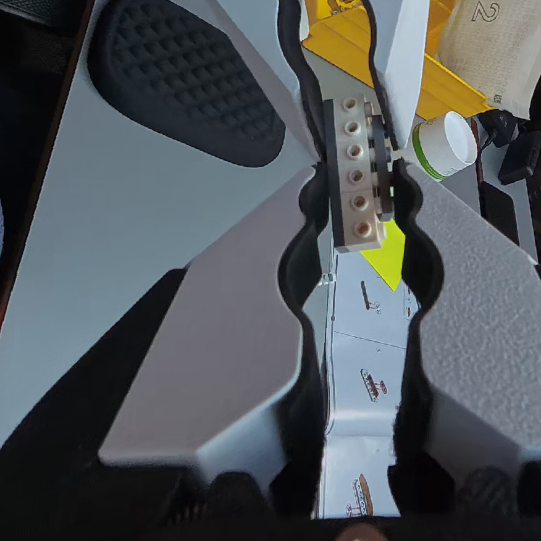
**Question:** Give the depth of point 136,31 relative to the camera. Use millimetres. Number only.
**Answer:** 426

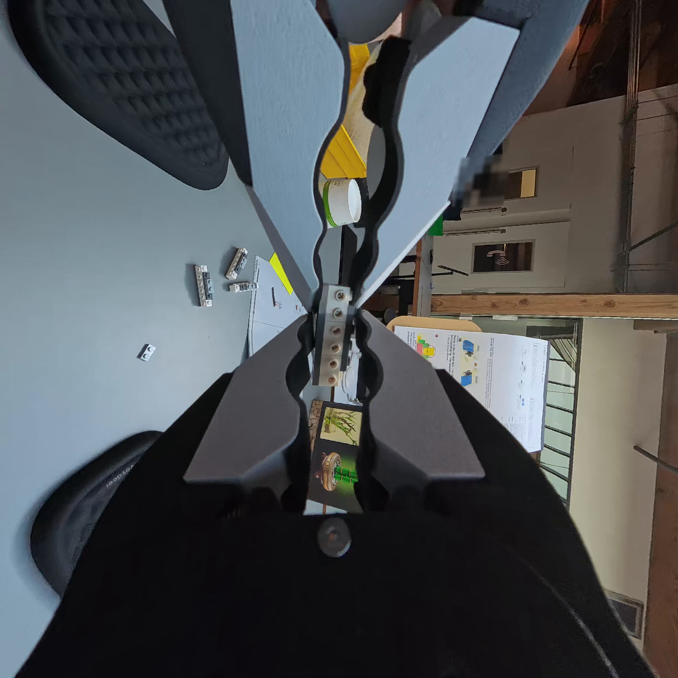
**Question:** Give the depth of point 662,181 relative to the camera. Use millimetres. Number only.
**Answer:** 3616

